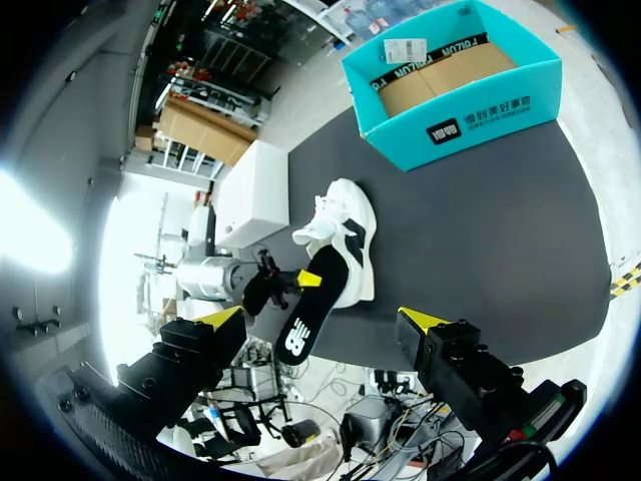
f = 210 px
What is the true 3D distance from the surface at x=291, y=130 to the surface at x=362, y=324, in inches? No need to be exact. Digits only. 100
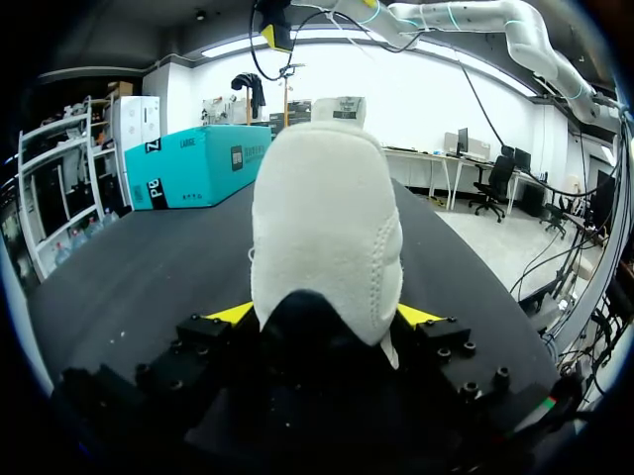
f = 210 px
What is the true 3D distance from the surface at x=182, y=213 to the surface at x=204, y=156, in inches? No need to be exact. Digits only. 5
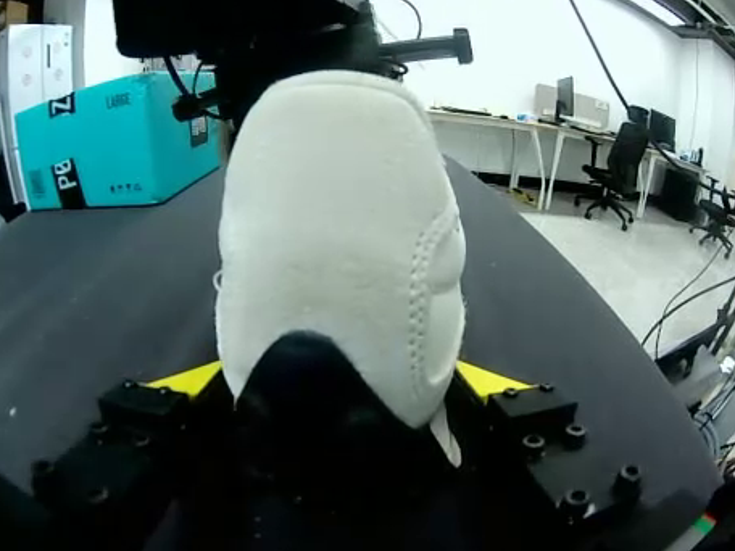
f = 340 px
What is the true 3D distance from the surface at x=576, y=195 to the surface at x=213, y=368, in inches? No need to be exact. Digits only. 150
